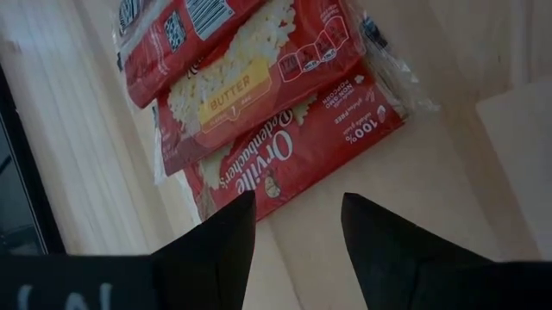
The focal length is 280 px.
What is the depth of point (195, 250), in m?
0.061
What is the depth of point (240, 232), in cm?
7.6
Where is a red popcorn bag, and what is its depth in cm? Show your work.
Position in the image: (291, 151)
Endpoints: (274, 116), (314, 183)
Size in pixels = sqrt((314 - 274)**2 + (183 - 116)**2) = 78 px
Real size ~ 4.3 cm
Depth = focal length * real size / size in pixels = 280 * 4.3 / 78 = 15.4 cm
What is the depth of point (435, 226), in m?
0.141
